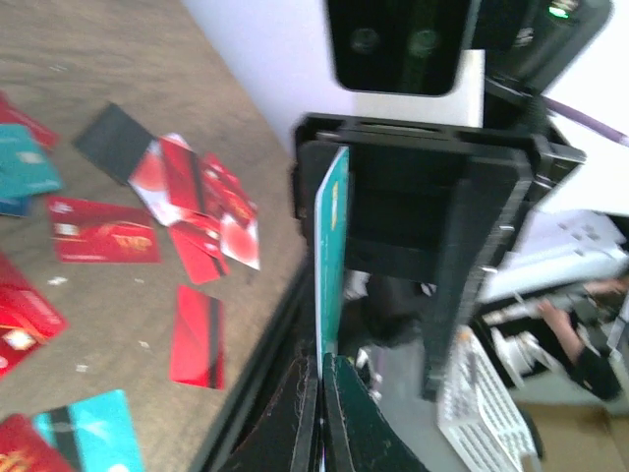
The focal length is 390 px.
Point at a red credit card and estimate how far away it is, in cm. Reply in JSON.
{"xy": [92, 231], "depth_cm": 29.5}
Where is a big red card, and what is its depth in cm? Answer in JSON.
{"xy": [31, 322], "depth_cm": 23.2}
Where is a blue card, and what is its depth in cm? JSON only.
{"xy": [92, 433], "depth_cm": 23.1}
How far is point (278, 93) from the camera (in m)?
0.692
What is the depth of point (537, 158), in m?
0.143
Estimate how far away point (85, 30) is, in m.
0.393
